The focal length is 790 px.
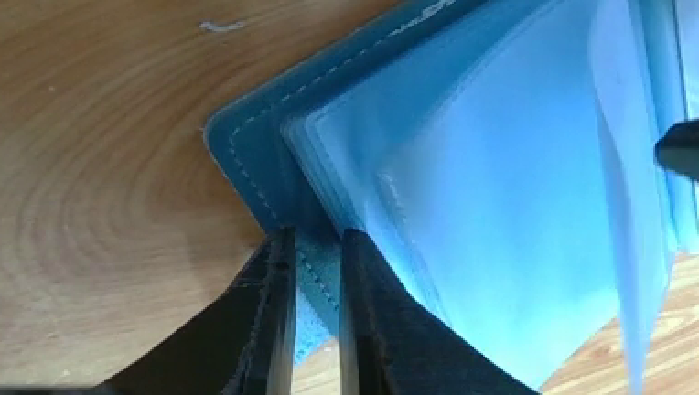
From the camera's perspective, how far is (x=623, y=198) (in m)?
0.172

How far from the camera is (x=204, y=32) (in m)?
0.122

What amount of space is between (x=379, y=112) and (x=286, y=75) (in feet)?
0.057

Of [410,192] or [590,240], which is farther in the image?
[590,240]

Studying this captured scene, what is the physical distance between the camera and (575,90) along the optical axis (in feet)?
0.489

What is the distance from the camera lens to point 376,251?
130mm

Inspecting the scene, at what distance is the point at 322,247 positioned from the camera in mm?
151

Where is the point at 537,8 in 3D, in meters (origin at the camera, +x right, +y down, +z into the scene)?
(0.032, -0.033, 0.136)

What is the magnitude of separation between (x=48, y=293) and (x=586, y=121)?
10.5cm

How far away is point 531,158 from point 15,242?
0.311 feet

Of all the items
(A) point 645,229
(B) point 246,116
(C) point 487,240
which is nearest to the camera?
(B) point 246,116

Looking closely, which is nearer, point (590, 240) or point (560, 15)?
point (560, 15)

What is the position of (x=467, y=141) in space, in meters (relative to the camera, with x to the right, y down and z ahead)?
(0.022, -0.010, 0.146)

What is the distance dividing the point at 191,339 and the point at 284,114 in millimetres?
52

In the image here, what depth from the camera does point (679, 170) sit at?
13.5 centimetres

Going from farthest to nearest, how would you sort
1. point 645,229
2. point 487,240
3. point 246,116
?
1. point 645,229
2. point 487,240
3. point 246,116

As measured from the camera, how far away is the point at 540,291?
0.178m

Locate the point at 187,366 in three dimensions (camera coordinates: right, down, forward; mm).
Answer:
(-17, 18, 83)

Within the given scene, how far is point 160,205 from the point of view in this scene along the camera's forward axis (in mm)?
137

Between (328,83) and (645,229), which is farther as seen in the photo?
(645,229)

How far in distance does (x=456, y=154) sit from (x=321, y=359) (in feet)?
0.195

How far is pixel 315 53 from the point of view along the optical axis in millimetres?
131

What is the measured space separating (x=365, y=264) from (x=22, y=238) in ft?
0.188
